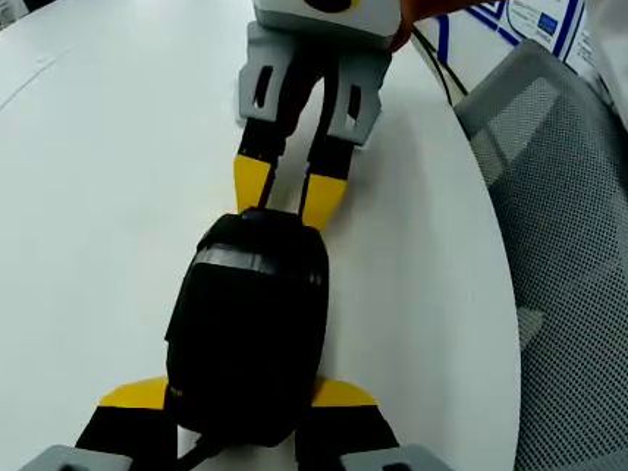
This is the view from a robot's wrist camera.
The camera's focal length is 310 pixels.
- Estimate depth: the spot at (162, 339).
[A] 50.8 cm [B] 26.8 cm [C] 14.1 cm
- [C] 14.1 cm
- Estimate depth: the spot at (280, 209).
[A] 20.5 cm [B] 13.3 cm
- [A] 20.5 cm
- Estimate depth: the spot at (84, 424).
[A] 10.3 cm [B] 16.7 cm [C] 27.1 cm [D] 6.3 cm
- [A] 10.3 cm
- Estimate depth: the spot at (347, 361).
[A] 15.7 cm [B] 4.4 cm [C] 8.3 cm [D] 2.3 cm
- [A] 15.7 cm
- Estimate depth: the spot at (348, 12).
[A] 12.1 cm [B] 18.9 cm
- [A] 12.1 cm
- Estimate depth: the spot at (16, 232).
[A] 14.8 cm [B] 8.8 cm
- [A] 14.8 cm
